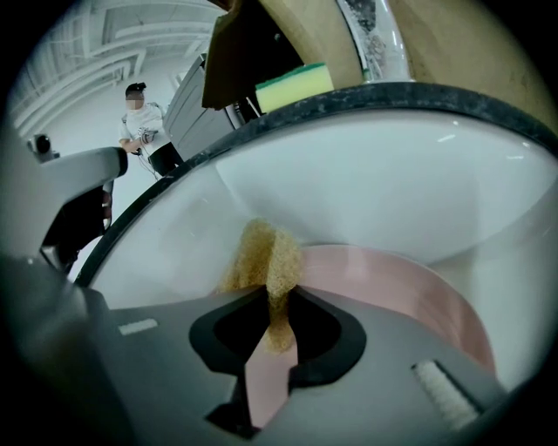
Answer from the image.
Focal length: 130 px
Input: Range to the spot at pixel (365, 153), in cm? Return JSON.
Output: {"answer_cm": 7.5}
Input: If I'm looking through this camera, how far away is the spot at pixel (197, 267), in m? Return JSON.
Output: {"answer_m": 0.138}
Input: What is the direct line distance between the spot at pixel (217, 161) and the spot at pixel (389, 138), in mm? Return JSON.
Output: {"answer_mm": 187}
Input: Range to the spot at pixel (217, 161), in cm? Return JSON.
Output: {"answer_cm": 16.1}
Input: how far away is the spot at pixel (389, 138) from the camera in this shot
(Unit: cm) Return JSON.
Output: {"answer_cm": 6.1}
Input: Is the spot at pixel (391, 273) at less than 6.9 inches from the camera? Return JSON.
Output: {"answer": true}
